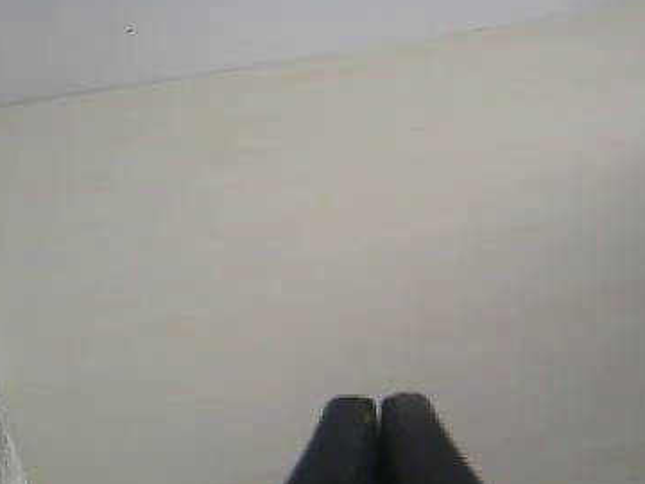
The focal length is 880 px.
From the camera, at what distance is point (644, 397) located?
0.358 m

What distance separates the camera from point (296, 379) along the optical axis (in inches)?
15.64

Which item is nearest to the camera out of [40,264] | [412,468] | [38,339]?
[412,468]

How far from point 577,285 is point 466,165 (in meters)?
0.128

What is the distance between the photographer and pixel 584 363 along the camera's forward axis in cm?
37.9

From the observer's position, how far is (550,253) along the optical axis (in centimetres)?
44.3

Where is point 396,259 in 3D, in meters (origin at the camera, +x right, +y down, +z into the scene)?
(0.039, 0.009, 0.459)

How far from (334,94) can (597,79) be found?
0.599 feet

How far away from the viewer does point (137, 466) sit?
37.0cm

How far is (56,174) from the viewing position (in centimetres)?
58.6

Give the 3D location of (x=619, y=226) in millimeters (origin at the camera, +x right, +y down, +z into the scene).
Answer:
(155, -8, 454)

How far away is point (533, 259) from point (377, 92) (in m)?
0.224

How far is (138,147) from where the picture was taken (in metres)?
0.601

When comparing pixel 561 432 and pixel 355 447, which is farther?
pixel 561 432

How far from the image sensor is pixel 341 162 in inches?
21.54

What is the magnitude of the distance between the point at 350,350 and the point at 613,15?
0.409 meters

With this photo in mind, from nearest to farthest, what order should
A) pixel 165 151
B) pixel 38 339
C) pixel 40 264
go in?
pixel 38 339 → pixel 40 264 → pixel 165 151

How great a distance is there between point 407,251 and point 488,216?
0.173ft

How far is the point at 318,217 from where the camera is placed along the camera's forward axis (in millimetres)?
501

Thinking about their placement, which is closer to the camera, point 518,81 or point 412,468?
point 412,468

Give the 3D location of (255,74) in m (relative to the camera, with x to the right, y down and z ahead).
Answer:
(-0.051, -0.129, 0.677)

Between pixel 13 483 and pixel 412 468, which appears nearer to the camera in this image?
pixel 412 468

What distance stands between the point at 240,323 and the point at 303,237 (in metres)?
0.073
